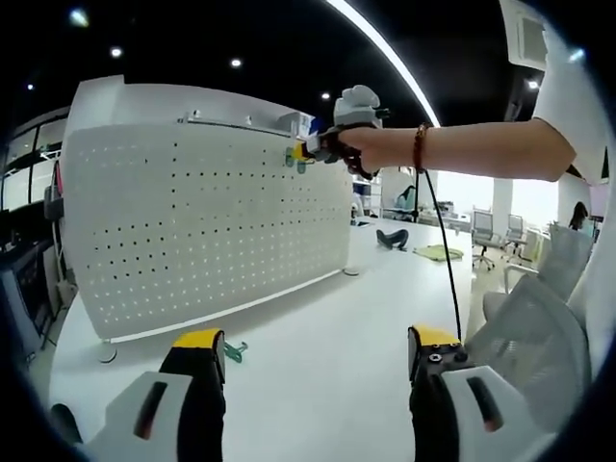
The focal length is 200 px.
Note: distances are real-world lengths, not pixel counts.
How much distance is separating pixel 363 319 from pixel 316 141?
1.170ft

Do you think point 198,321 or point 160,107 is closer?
point 198,321

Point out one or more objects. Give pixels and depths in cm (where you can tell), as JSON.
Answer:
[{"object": "white table", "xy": [337, 328], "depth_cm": 36.3}, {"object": "yellow-green cloth", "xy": [439, 252], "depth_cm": 84.7}, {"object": "green hooks", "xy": [294, 159]}, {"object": "white mesh chair", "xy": [539, 328]}, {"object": "white pegboard", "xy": [201, 222], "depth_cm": 32.1}]

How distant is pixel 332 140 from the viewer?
304 mm

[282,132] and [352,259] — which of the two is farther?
[282,132]

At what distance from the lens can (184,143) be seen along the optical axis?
0.873ft

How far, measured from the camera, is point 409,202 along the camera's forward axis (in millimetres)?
2076

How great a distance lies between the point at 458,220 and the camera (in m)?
2.761

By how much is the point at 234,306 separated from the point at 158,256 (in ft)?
0.641

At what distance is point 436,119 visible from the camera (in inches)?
113.61

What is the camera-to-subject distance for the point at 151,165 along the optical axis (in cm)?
23.4

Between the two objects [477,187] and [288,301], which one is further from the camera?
[477,187]

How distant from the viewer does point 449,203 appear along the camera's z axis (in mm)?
3303

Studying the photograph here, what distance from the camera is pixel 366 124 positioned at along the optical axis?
10.84 inches

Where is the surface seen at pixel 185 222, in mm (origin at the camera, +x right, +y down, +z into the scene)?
(-217, -22, 298)

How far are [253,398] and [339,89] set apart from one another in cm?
396.1

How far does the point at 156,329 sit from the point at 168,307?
0.192 feet

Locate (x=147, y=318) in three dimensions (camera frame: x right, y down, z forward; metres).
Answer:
(-0.301, 0.150, 0.257)
